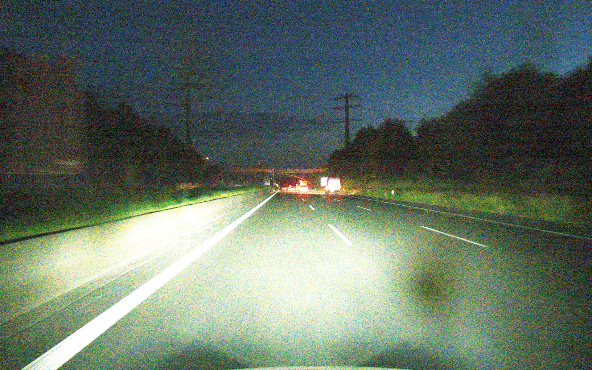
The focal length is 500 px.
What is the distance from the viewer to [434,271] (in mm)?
9131

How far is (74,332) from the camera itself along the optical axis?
5.42m

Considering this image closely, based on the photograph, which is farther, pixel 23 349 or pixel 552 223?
pixel 552 223

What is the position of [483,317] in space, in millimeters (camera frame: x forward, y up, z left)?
(5927, -1540, -2173)

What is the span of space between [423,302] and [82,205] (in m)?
6.31

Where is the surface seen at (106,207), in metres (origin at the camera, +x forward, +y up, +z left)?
(9.33, -0.46, 3.64)

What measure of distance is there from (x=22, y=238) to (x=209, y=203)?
550 inches

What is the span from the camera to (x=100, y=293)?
7191 mm

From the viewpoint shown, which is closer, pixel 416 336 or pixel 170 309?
pixel 416 336

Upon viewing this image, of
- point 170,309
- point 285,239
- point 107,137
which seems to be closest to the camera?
point 170,309

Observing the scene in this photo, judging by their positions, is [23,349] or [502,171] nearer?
[23,349]

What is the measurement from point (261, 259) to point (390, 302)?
4.44 m

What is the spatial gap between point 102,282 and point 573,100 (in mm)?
36183

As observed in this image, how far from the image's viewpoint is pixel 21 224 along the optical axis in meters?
6.57

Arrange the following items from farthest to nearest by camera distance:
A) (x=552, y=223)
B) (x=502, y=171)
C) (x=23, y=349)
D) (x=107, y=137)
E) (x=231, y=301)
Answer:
(x=107, y=137) > (x=502, y=171) > (x=552, y=223) > (x=231, y=301) > (x=23, y=349)

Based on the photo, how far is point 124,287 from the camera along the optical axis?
7.53 meters

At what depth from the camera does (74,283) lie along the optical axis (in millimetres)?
7241

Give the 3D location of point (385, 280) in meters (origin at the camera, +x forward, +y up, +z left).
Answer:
(8.25, -1.55, -1.40)

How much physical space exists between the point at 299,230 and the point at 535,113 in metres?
24.9

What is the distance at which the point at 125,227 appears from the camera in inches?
398

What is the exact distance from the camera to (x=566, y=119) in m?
30.6

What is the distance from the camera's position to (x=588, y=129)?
2868cm

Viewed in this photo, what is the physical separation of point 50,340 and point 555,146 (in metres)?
35.0
